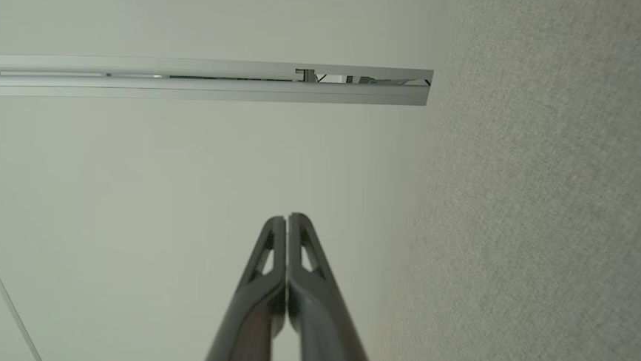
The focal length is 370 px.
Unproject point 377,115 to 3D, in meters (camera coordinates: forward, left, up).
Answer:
(0.714, -0.106, 0.123)

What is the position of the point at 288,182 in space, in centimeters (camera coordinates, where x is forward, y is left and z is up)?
(75.1, 6.7, -0.3)

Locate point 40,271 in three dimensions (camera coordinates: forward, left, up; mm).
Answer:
(755, 635, -205)

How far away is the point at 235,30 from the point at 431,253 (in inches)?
19.63

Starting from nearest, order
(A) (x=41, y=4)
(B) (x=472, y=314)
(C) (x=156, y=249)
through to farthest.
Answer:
(B) (x=472, y=314) < (A) (x=41, y=4) < (C) (x=156, y=249)

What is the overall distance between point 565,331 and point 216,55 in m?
0.624

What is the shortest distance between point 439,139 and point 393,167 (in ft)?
1.361

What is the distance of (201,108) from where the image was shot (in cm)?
67.0

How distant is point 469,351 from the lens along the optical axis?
0.248 m

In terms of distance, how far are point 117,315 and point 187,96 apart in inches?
22.57

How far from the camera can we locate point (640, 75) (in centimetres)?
14.9

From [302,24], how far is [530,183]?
522 mm

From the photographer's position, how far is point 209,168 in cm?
72.0

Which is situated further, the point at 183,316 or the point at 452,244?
the point at 183,316

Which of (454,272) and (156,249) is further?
(156,249)

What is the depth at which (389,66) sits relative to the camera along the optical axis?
67.7cm

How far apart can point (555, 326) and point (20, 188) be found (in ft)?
2.847

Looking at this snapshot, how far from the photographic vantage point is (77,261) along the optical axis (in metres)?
0.758

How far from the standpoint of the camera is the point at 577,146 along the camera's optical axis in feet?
0.582

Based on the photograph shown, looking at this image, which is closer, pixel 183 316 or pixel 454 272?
pixel 454 272

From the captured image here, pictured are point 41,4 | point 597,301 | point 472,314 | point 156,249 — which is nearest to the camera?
point 597,301

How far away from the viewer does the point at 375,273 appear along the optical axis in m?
0.854

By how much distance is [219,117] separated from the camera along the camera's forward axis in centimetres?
68.3
